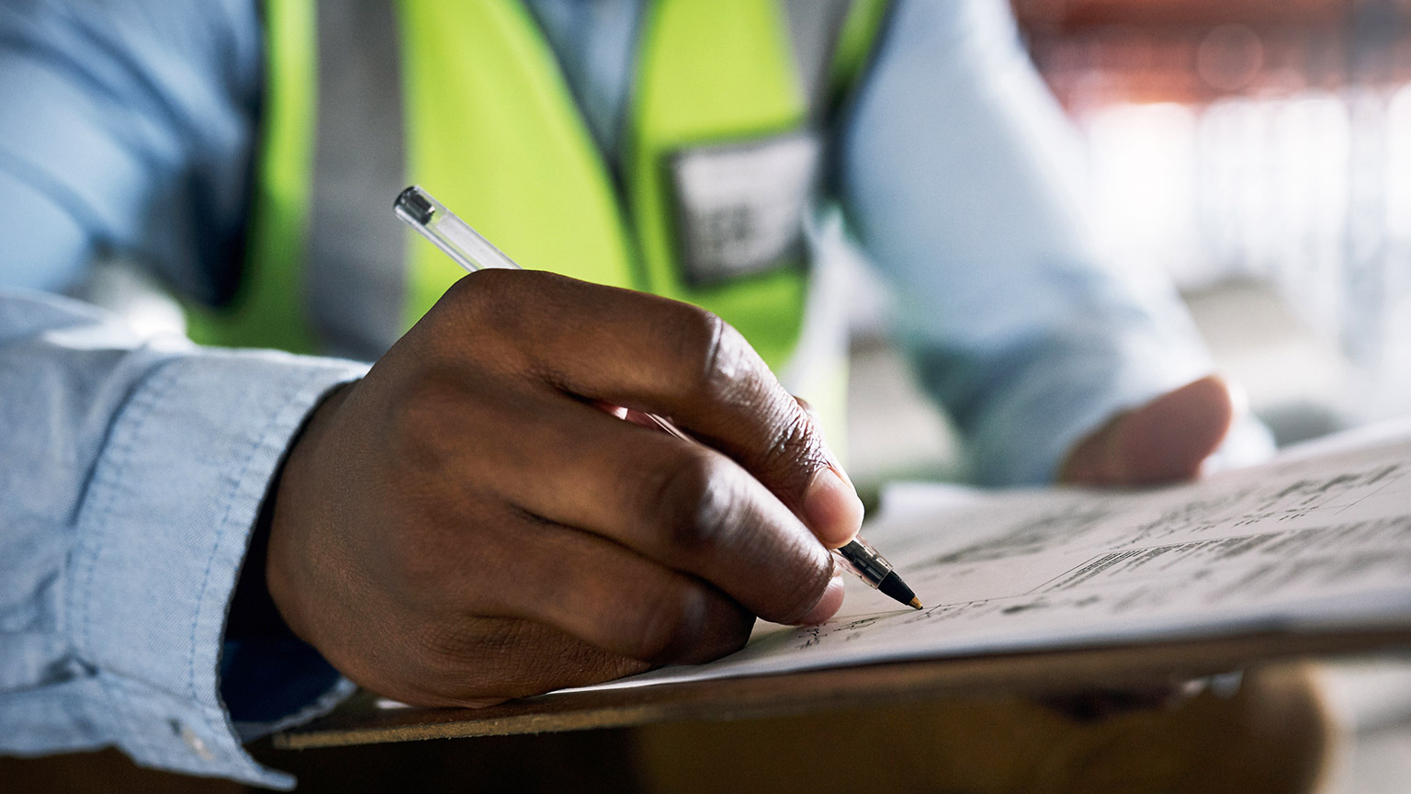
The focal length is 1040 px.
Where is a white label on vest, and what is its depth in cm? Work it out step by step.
Position in the image: (742, 205)
Opposite edges: (682, 266), (815, 136)
Apparent span = √((815 - 682)² + (266 - 136)²) = 186 px
Real span ≈ 9.3 cm
Distance from the camera = focal length × real span / apparent span = 1040 × 9.3 / 186 = 52.0 cm
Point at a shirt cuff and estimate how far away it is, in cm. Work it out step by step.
Position in the image: (184, 550)
Opposite edges: (137, 762), (221, 351)
Apparent span = √((221 - 137)² + (762 - 351)²) = 419 px
Real span ≈ 9.3 cm
Distance from the camera = focal length × real span / apparent span = 1040 × 9.3 / 419 = 23.1 cm
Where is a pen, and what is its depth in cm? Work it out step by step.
Position in the image: (491, 257)
Opposite edges: (402, 194), (919, 605)
Apparent span = √((919 - 402)² + (605 - 194)²) = 660 px
Real span ≈ 13.5 cm
Distance from the camera = focal length × real span / apparent span = 1040 × 13.5 / 660 = 21.3 cm
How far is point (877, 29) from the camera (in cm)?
54.7
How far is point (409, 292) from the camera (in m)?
0.459
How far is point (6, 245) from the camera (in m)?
0.355
